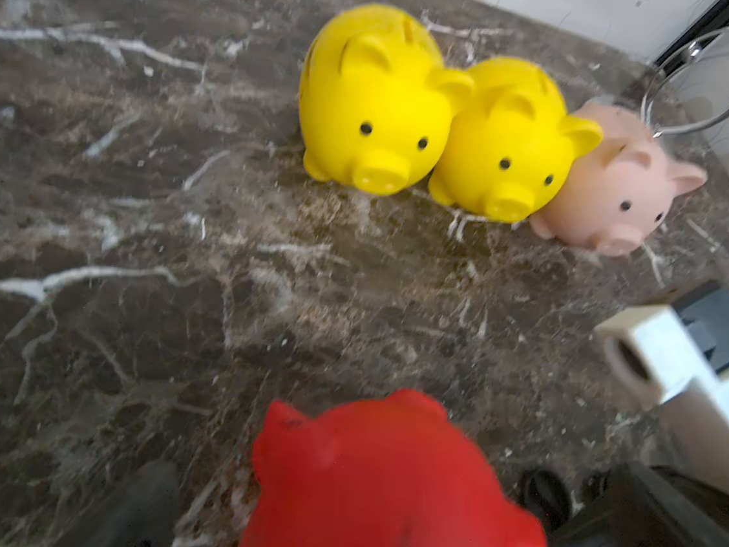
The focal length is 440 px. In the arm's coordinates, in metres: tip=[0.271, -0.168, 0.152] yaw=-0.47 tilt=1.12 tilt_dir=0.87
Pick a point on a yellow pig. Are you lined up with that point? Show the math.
Yellow pig: pixel (518, 140)
Spot straight below the gripper: (260, 525)
Offset right in the picture ≈ 0.116 m
Offset up in the picture ≈ 0.199 m
Picture right, in the arm's axes = (cos(yaw), sin(yaw)) = (cos(-0.47), sin(-0.47)) = (0.892, -0.453)
Picture up, in the arm's axes = (-sin(yaw), cos(yaw)) = (0.453, 0.892)
Move = offset right × picture right + offset up × picture up = 0.116 × (0.892, -0.453) + 0.199 × (0.453, 0.892) = (0.194, 0.125) m
Goal = tip + move = (0.271, -0.168) + (0.194, 0.125) = (0.465, -0.043) m
Length of the move = √(0.194² + 0.125²) = 0.231 m
Lined up (within 0.02 m)? 0.231 ≥ 0.02, so no
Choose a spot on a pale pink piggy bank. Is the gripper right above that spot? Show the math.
Pale pink piggy bank: pixel (609, 207)
Spot straight below the gripper: (260, 525)
Offset right in the picture ≈ 0.211 m
Offset up in the picture ≈ 0.189 m
Picture right, in the arm's axes = (cos(yaw), sin(yaw)) = (cos(-0.47), sin(-0.47)) = (0.892, -0.453)
Picture up, in the arm's axes = (-sin(yaw), cos(yaw)) = (0.453, 0.892)
Move = offset right × picture right + offset up × picture up = 0.211 × (0.892, -0.453) + 0.189 × (0.453, 0.892) = (0.274, 0.073) m
Goal = tip + move = (0.271, -0.168) + (0.274, 0.073) = (0.545, -0.095) m
Length of the move = √(0.274² + 0.073²) = 0.284 m
Lined up (within 0.02 m)? 0.284 ≥ 0.02, so no
